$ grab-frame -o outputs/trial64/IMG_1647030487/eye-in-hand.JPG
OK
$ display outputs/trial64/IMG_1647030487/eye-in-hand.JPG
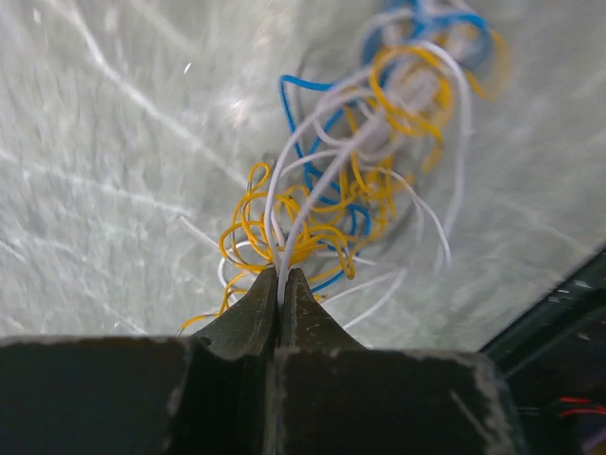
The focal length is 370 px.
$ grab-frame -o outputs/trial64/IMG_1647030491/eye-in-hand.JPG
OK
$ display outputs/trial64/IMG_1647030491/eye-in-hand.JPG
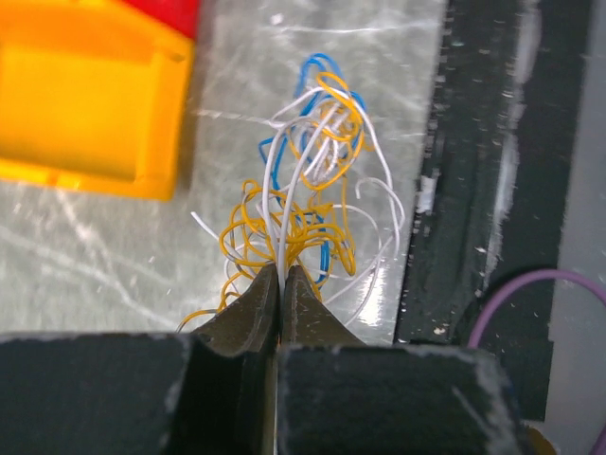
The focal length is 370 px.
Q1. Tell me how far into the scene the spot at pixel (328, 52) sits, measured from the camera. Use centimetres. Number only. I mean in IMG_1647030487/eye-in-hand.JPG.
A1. 13.0

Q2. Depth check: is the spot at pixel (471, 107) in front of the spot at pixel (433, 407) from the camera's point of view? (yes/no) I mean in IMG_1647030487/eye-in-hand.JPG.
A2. no

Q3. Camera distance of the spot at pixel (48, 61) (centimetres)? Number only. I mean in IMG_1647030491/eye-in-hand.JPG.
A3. 29.9

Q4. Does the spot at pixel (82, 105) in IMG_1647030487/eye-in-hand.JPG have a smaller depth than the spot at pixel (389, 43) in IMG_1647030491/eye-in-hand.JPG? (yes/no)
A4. yes

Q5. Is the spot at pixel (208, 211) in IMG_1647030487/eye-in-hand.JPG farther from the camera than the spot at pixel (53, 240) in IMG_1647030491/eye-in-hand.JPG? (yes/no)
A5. no

